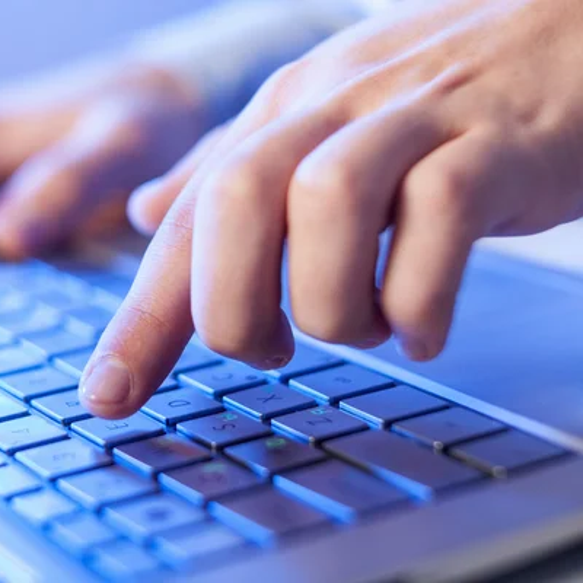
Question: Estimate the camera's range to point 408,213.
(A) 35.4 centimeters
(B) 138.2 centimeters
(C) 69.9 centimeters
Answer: (A) 35.4 centimeters

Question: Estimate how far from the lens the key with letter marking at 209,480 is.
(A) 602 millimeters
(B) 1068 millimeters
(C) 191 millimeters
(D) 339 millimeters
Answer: (D) 339 millimeters

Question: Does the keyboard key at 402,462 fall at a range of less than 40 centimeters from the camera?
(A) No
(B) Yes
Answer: (B) Yes

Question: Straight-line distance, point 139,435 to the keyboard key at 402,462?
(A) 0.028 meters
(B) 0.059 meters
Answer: (B) 0.059 meters

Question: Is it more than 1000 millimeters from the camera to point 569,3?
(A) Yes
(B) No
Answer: (B) No

